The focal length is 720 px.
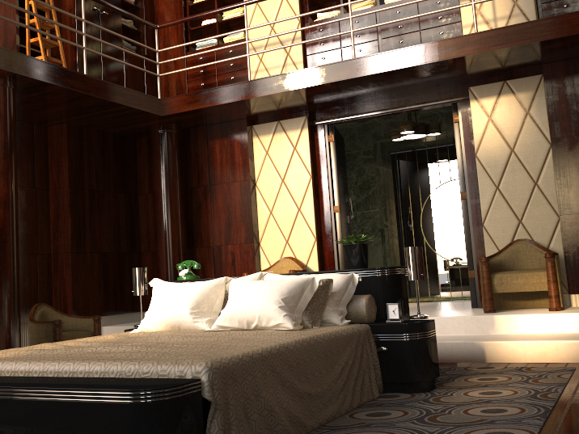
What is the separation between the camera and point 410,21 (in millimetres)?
6470

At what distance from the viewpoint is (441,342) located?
4.97m

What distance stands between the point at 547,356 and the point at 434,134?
313 cm

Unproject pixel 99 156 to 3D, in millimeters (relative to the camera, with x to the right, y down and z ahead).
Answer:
(-1872, -598, 6966)

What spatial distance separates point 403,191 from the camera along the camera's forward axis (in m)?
8.35

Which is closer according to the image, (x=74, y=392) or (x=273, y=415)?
(x=74, y=392)

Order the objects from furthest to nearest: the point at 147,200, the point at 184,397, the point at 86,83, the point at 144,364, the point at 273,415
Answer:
the point at 147,200 → the point at 86,83 → the point at 273,415 → the point at 144,364 → the point at 184,397

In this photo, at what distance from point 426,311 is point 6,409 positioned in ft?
14.3

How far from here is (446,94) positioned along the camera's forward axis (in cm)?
638

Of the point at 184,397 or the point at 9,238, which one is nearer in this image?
the point at 184,397

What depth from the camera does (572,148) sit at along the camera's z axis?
5.71 meters

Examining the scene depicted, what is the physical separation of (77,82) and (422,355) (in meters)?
3.47

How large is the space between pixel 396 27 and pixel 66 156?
128 inches

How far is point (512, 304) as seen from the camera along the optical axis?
583 centimetres

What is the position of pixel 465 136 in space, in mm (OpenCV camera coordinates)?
(1517, -702, 6290)

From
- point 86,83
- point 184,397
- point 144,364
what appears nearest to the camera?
point 184,397

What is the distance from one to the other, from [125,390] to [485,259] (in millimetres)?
3905

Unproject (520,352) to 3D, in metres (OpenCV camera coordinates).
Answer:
(1.48, 0.87, 4.75)

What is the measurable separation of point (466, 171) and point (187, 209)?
274cm

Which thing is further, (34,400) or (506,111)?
(506,111)

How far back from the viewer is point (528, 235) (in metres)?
5.91

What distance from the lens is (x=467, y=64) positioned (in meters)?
5.67

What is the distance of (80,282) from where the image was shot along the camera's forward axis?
656cm
